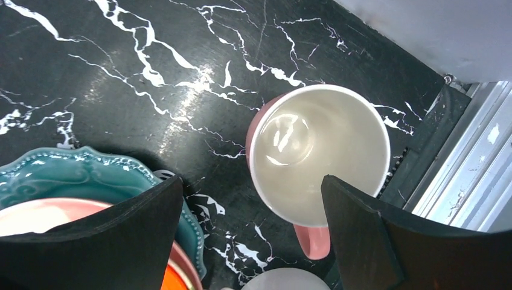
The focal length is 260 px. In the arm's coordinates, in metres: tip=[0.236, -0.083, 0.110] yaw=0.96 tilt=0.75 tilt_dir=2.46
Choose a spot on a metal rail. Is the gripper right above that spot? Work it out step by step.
Metal rail: pixel (483, 163)
Where the gripper would land: (253, 181)
Gap right in the picture ≈ 0.251 m
Gap up in the picture ≈ -0.013 m, ignoring height (the point only appears above the landing spot because of the viewpoint)
Picture right, in the arm's axes = (cos(yaw), sin(yaw)) = (cos(0.96), sin(0.96)) = (0.574, 0.819)
Picture up, in the arm's axes = (-sin(yaw), cos(yaw)) = (-0.819, 0.574)
Move = gap right × picture right + gap up × picture up = 0.251 × (0.574, 0.819) + (-0.013) × (-0.819, 0.574) = (0.155, 0.198) m
Target = tip + move = (0.236, -0.083) + (0.155, 0.198) = (0.391, 0.115) m
Length of the move = √(0.155² + 0.198²) = 0.251 m
Lined up (within 0.02 m)? 0.251 ≥ 0.02, so no
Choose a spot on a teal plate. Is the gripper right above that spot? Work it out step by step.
Teal plate: pixel (72, 175)
Where the gripper would land: (253, 181)
Gap right in the picture ≈ -0.145 m
Gap up in the picture ≈ -0.012 m, ignoring height (the point only appears above the landing spot because of the viewpoint)
Picture right, in the arm's axes = (cos(yaw), sin(yaw)) = (cos(0.96), sin(0.96)) = (0.574, 0.819)
Picture up, in the arm's axes = (-sin(yaw), cos(yaw)) = (-0.819, 0.574)
Move = gap right × picture right + gap up × picture up = -0.145 × (0.574, 0.819) + (-0.012) × (-0.819, 0.574) = (-0.073, -0.126) m
Target = tip + move = (0.236, -0.083) + (-0.073, -0.126) = (0.163, -0.209) m
Length of the move = √((-0.073)² + (-0.126)²) = 0.146 m
Lined up (within 0.02 m)? 0.146 ≥ 0.02, so no
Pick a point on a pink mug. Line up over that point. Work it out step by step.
Pink mug: pixel (317, 151)
Where the gripper would land: (253, 181)
Gap right in the picture ≈ 0.061 m
Gap up in the picture ≈ 0.005 m
Picture right, in the arm's axes = (cos(yaw), sin(yaw)) = (cos(0.96), sin(0.96)) = (0.574, 0.819)
Picture up, in the arm's axes = (-sin(yaw), cos(yaw)) = (-0.819, 0.574)
Move = gap right × picture right + gap up × picture up = 0.061 × (0.574, 0.819) + 0.005 × (-0.819, 0.574) = (0.031, 0.053) m
Target = tip + move = (0.236, -0.083) + (0.031, 0.053) = (0.267, -0.030) m
Length of the move = √(0.031² + 0.053²) = 0.061 m
Already lined up (within 0.02 m)? 0.061 ≥ 0.02, so no
